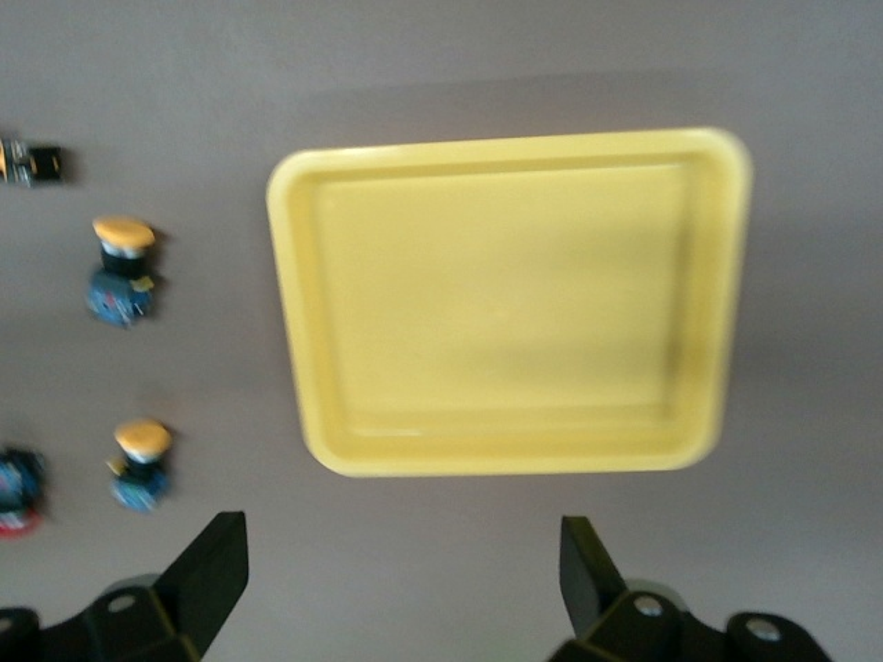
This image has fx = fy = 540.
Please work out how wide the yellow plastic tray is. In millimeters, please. 341 millimeters.
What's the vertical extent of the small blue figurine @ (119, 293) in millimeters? 33 millimeters.
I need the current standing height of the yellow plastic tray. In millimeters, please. 26 millimeters.
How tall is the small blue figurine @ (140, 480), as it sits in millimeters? 32 millimeters.
